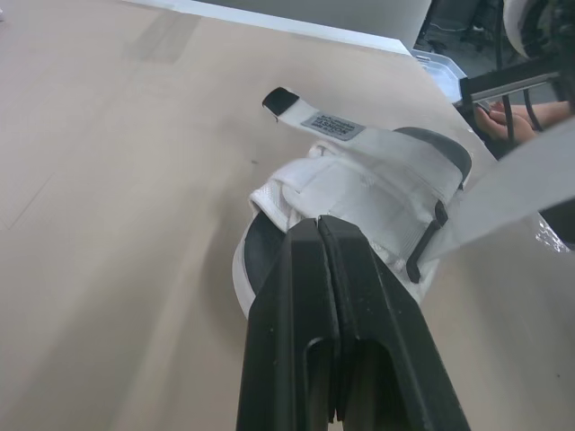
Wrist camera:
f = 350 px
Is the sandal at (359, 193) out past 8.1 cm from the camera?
yep

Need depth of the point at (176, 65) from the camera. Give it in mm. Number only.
391

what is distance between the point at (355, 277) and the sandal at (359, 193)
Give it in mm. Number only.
113

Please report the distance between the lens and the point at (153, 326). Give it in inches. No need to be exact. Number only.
7

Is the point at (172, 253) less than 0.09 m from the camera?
nope

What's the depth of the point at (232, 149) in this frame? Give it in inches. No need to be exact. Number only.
11

